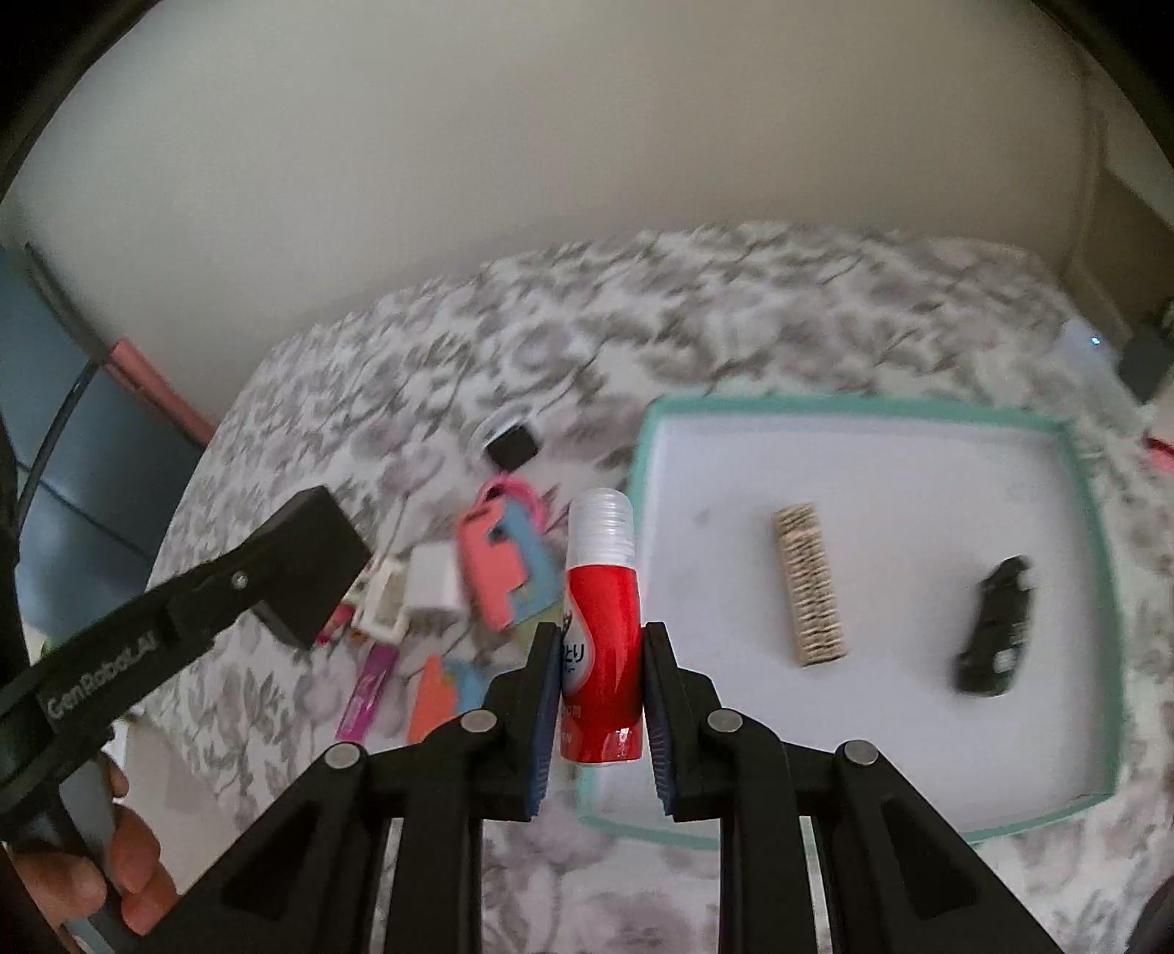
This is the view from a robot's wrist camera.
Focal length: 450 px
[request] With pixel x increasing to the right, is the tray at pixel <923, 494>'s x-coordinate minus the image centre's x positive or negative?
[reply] positive
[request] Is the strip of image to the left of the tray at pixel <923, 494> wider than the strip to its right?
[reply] yes
